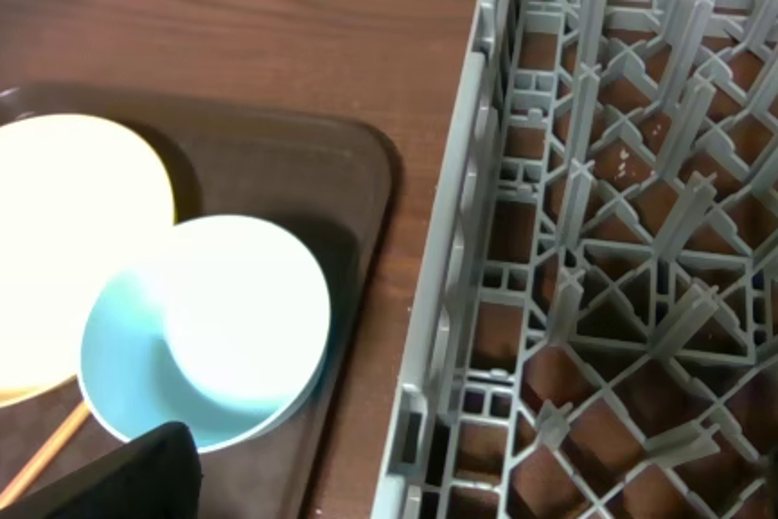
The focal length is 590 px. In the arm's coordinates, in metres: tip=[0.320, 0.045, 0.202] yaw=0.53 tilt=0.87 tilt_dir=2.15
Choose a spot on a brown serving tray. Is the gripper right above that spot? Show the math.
Brown serving tray: pixel (363, 173)
Where the gripper would land: (502, 512)
Error right in the picture: about -0.083 m
Error up in the picture: about 0.195 m
Picture right, in the arm's axes = (cos(yaw), sin(yaw)) = (cos(0.53), sin(0.53)) = (0.863, 0.506)
Picture up, in the arm's axes = (-sin(yaw), cos(yaw)) = (-0.506, 0.863)
Move = error right * picture right + error up * picture up = -0.083 * (0.863, 0.506) + 0.195 * (-0.506, 0.863) = (-0.170, 0.126) m
New position = tip + move = (0.320, 0.045) + (-0.170, 0.126) = (0.150, 0.171) m
Length of the move = sqrt((-0.170)^2 + 0.126^2) = 0.212 m
Lined up (within 0.02 m)? 0.212 >= 0.02, so no
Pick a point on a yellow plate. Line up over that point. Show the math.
Yellow plate: pixel (40, 250)
Where the gripper would land: (502, 512)
Error right in the picture: about -0.280 m
Error up in the picture: about 0.145 m
Picture right, in the arm's axes = (cos(yaw), sin(yaw)) = (cos(0.53), sin(0.53)) = (0.863, 0.506)
Picture up, in the arm's axes = (-sin(yaw), cos(yaw)) = (-0.506, 0.863)
Move = error right * picture right + error up * picture up = -0.280 * (0.863, 0.506) + 0.145 * (-0.506, 0.863) = (-0.315, -0.017) m
New position = tip + move = (0.320, 0.045) + (-0.315, -0.017) = (0.005, 0.028) m
Length of the move = sqrt((-0.315)^2 + (-0.017)^2) = 0.315 m
Lined up before the move (within 0.02 m)? 0.315 >= 0.02, so no
